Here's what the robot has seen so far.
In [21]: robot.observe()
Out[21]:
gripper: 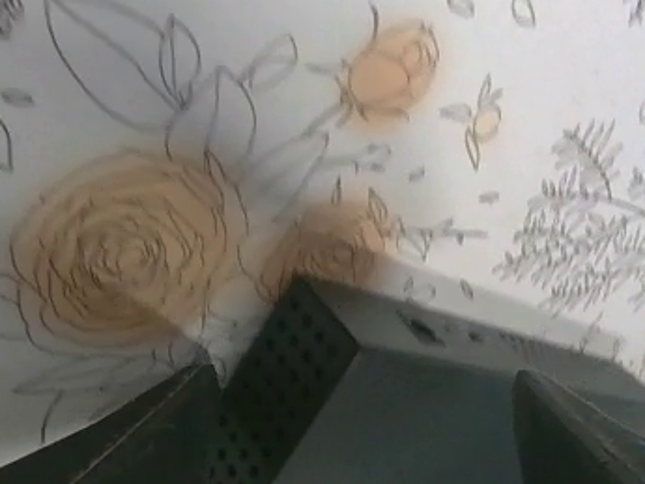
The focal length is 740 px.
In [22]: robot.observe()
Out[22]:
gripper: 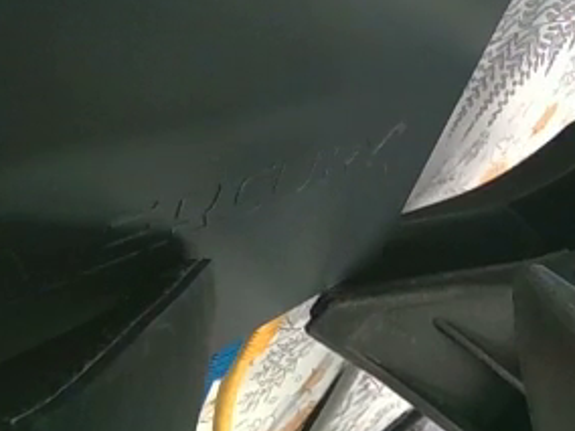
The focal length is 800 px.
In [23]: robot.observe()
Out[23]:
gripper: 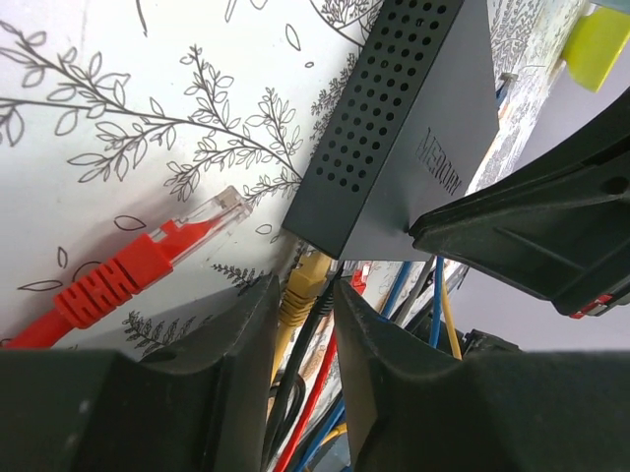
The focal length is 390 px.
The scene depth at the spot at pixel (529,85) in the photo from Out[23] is 41.7 cm.
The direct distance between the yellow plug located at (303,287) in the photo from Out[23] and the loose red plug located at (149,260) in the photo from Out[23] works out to 7.4 cm.
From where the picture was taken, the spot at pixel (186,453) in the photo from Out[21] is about 12.6 cm away.
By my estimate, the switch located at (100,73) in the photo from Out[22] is 9.8 cm from the camera.
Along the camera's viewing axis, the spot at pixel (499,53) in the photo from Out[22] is 28.2 cm out.
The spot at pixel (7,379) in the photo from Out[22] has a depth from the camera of 9.1 cm.
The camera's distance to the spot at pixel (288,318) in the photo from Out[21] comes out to 14.5 cm.
